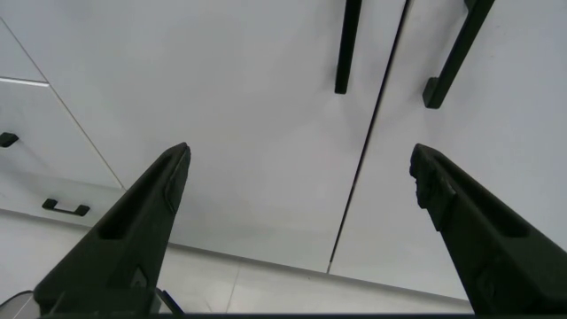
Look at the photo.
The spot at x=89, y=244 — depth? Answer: Around 7.2cm
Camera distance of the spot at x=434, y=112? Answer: Around 28.3cm
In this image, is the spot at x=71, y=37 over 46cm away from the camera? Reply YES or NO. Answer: NO
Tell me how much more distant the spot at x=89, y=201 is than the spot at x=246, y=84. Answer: Around 30.0cm
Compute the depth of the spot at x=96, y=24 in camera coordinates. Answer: Around 27.4cm
